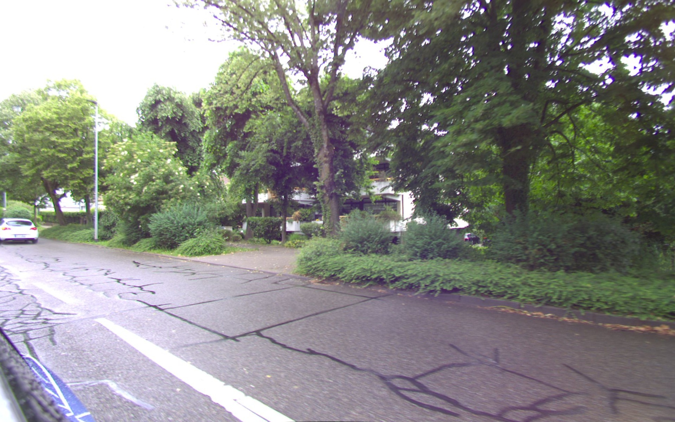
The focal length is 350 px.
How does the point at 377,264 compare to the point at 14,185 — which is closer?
the point at 377,264

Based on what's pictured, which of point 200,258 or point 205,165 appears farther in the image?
point 205,165

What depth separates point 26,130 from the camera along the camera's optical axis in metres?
22.0

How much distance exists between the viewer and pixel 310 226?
89.0ft

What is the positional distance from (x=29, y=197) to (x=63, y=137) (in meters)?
15.4

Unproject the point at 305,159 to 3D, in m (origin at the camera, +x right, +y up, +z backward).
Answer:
(-1.45, 2.66, -19.02)

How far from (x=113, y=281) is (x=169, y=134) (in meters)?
19.4

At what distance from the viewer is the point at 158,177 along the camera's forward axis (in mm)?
16666

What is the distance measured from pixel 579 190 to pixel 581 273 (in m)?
14.2

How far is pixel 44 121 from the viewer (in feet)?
73.2

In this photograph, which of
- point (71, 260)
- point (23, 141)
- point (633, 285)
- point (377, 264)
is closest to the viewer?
point (633, 285)

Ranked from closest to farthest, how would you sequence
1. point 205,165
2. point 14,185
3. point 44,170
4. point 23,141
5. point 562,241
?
point 562,241 → point 205,165 → point 23,141 → point 44,170 → point 14,185

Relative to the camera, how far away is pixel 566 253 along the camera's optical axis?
6613 mm

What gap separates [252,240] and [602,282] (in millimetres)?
18505

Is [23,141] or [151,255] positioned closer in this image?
[151,255]

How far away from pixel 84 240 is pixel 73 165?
5.06 meters

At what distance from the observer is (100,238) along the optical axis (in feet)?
75.5

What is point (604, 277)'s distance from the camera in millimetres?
6063

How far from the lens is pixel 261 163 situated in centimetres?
1660

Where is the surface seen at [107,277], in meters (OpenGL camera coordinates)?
(-5.77, -1.69, -9.00)

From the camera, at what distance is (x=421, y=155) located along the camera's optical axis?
1335 cm

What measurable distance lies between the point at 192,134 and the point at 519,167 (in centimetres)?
2224

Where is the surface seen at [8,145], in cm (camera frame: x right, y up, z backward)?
(-2520, 489, -2732)
